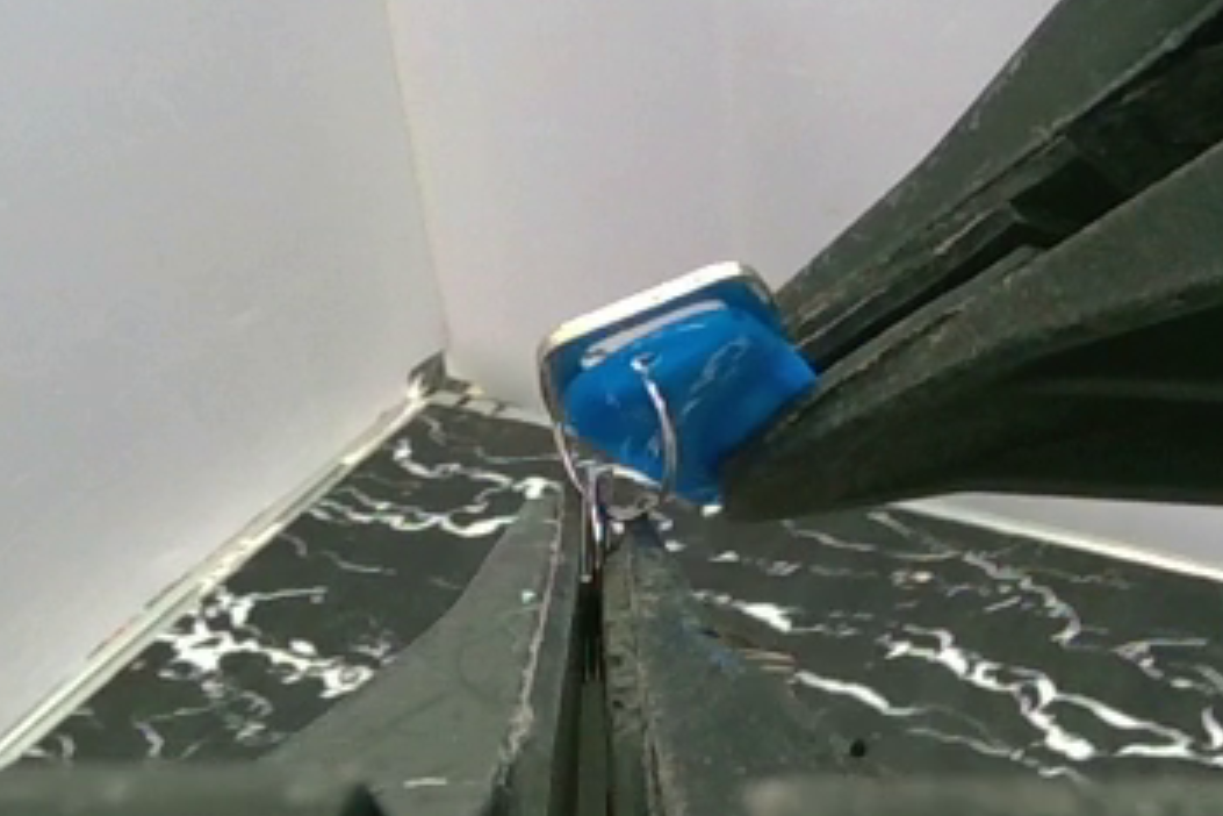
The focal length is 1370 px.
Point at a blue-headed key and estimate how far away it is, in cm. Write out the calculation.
Position in the image: (698, 340)
Edges: (604, 452), (752, 272)
Apparent size = √((752 − 604)² + (452 − 272)²) = 233 px
True size ≈ 2.4 cm
Depth = focal length × true size / apparent size = 1370 × 2.4 / 233 = 14.1 cm
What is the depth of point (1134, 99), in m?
0.13
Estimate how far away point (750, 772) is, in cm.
7.8
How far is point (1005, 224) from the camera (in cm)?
13.3
